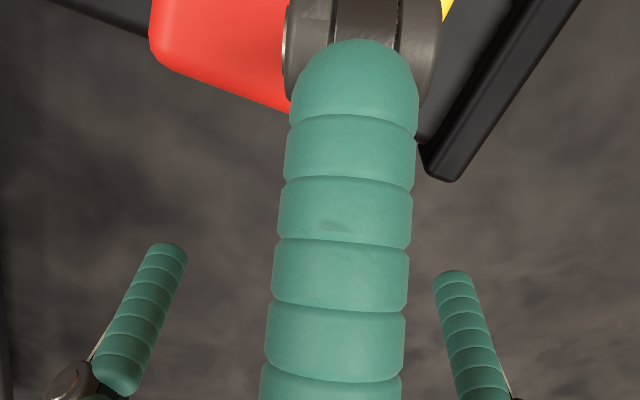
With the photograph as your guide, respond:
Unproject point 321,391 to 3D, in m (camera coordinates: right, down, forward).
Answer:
(0.000, 0.016, 0.036)

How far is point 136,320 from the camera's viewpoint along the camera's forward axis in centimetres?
11.9

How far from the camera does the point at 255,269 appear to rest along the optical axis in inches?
9.70

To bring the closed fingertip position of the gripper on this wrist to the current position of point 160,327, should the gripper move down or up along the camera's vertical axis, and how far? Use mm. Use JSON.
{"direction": "down", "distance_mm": 37}

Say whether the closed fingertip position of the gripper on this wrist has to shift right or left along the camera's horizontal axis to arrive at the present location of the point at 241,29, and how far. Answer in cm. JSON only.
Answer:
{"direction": "left", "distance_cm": 1.8}

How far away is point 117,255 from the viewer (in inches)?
9.67

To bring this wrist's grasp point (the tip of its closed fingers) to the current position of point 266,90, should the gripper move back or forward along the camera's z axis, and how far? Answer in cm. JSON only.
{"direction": "back", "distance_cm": 2.7}

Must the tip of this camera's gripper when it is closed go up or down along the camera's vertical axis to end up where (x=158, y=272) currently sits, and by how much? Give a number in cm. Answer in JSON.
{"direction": "down", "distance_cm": 2.2}

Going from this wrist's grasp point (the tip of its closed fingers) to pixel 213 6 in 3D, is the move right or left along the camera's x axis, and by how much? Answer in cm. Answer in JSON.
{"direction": "left", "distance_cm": 2.4}

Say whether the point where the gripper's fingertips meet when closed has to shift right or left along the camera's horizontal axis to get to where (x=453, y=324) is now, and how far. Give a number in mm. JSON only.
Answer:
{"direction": "right", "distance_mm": 41}

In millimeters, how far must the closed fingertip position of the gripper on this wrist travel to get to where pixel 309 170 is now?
91

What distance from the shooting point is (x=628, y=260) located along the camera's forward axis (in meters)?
0.228

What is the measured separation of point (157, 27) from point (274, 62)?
0.028 m

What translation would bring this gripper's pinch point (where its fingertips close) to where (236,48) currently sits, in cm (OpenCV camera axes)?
(-1.9, -3.7, -3.3)

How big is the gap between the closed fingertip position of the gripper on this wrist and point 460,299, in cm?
5.5

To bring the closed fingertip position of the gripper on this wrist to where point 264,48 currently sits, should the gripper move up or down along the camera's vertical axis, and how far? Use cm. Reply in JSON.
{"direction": "up", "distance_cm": 3.7}

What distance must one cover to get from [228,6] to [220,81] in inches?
0.71

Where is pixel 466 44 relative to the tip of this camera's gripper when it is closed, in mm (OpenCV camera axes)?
(46, -50, 1)

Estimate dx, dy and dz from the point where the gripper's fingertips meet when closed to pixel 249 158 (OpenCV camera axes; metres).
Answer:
(-0.034, -0.021, 0.072)

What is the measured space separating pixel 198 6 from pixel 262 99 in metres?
0.025
